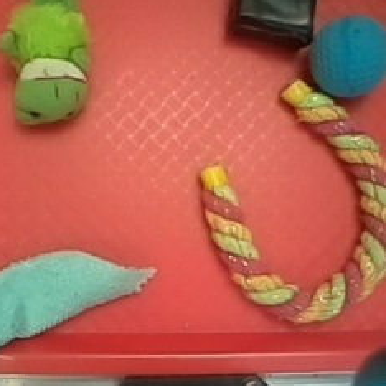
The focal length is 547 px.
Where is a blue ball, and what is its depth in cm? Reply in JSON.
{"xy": [352, 55], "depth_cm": 26.6}
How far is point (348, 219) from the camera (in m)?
0.294
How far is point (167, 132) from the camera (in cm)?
29.5
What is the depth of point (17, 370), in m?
0.272
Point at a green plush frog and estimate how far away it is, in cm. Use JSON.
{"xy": [46, 70], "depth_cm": 26.8}
